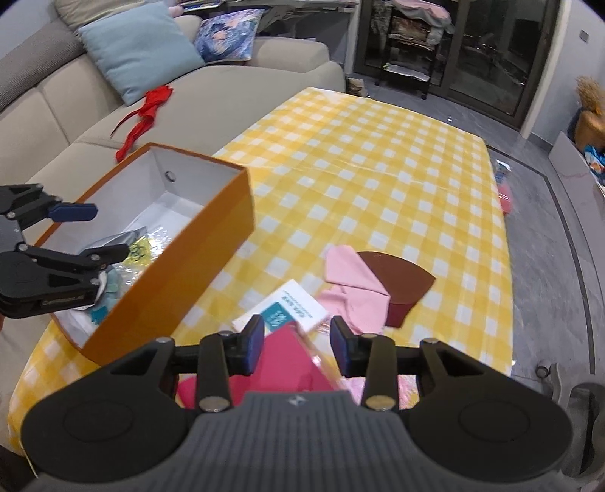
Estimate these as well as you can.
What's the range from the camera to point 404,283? 38.0 centimetres
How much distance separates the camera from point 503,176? 84.9 centimetres
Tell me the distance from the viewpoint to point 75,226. 32.6 centimetres
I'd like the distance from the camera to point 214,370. 7.1 centimetres
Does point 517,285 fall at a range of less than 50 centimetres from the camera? no
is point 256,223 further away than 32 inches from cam no
